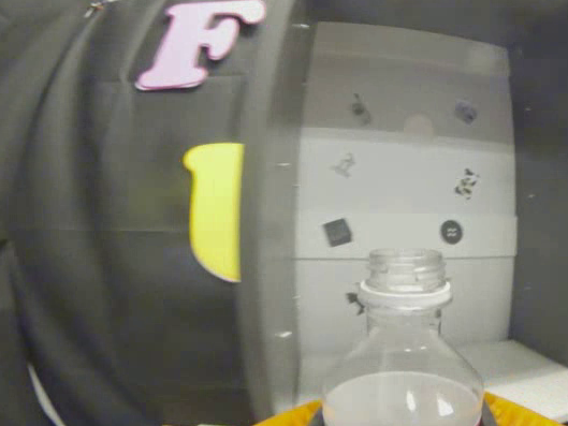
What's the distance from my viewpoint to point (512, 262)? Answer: 495 millimetres
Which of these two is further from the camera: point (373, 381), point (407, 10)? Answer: point (407, 10)
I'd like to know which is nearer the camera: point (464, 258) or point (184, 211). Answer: point (464, 258)
